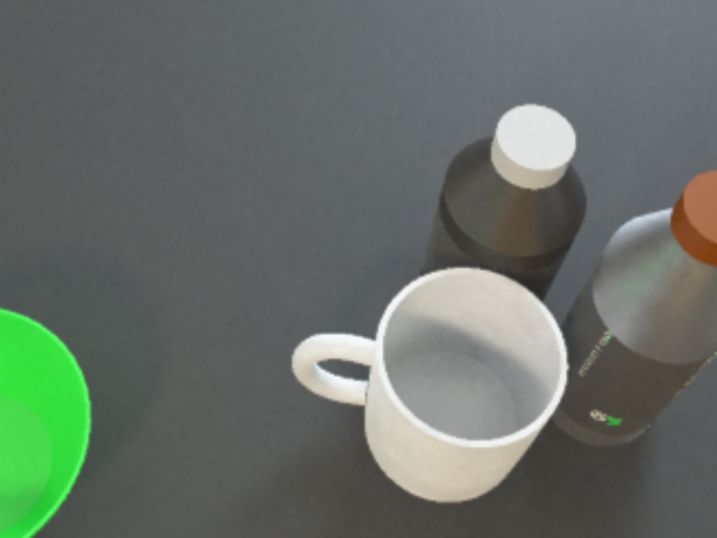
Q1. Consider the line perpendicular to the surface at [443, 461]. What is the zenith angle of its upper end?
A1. 90 deg

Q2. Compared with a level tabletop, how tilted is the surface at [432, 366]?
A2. 0 deg

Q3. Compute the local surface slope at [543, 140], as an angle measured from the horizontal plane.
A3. 0 deg

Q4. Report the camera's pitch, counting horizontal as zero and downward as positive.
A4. 62 deg

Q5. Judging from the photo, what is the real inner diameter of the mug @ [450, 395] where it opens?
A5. 7cm

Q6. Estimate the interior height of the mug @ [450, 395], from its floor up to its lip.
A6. 8cm

